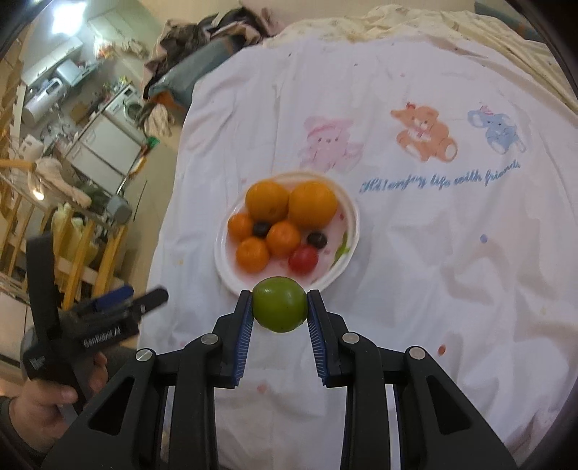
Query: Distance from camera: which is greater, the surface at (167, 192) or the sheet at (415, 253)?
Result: the surface at (167, 192)
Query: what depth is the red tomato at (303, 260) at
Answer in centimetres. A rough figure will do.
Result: 26 centimetres
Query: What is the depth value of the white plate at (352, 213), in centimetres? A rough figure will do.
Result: 26 centimetres
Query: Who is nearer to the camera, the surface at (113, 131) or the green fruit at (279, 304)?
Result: the green fruit at (279, 304)
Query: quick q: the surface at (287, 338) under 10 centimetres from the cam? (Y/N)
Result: N
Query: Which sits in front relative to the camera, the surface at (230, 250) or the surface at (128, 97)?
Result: the surface at (230, 250)
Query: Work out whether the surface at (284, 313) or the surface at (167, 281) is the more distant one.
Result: the surface at (167, 281)
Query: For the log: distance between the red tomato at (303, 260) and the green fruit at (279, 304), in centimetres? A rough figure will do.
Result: 15 centimetres
